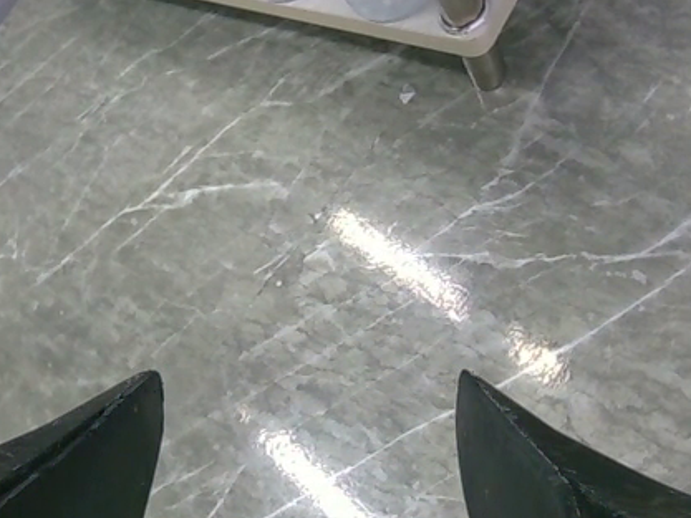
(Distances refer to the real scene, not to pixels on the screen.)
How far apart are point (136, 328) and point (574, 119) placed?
0.347 metres

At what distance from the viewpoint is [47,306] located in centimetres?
55.1

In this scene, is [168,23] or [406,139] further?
[168,23]

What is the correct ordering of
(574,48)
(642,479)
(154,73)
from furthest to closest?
(154,73) → (574,48) → (642,479)

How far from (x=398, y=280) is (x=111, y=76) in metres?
0.369

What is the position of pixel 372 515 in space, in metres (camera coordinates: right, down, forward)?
(0.016, 0.153, 0.378)

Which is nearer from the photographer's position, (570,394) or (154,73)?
(570,394)

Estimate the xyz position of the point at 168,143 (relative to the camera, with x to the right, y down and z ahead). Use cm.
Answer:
(-15.1, -9.8, 55.7)

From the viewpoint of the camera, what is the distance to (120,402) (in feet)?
0.389

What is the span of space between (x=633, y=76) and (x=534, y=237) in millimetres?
117

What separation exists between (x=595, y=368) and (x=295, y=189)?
24.3cm

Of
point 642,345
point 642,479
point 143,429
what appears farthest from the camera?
point 642,345

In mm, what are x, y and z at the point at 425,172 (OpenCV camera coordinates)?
(53, -57, 446)

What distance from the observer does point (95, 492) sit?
0.104 metres

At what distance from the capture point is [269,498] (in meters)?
0.408

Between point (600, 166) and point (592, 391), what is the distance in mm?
136

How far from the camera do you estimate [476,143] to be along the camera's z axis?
0.438 meters

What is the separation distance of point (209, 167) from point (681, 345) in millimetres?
361

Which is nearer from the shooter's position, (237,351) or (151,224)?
(237,351)

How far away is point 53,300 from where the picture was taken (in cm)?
55.0

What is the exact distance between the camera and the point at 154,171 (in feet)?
1.812

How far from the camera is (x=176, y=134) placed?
557 millimetres

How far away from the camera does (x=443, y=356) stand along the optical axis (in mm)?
396
